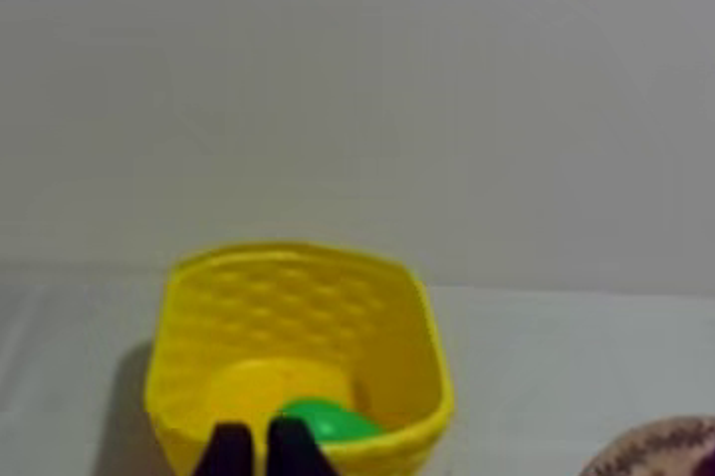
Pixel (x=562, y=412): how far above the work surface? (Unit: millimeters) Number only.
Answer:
0
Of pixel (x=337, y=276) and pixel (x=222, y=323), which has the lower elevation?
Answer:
pixel (x=222, y=323)
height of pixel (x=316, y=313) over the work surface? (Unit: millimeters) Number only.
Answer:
52
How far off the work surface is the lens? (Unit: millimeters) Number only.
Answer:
419
